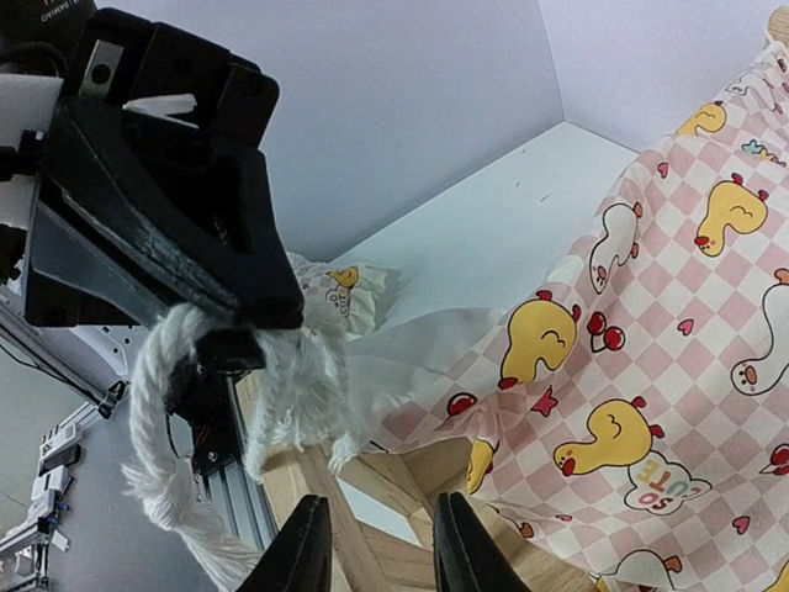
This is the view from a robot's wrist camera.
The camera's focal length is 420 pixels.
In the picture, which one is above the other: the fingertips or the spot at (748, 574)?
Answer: The fingertips appear above the spot at (748, 574) in the picture.
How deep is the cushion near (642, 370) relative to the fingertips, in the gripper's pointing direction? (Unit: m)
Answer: About 0.095 m.
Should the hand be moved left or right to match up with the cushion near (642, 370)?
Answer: From what I can see, right.
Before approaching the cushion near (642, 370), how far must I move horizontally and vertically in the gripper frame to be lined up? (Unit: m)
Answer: Shift 0.138 m right and 0.033 m down.
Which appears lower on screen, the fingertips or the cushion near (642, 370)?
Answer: The fingertips are lower in the image.
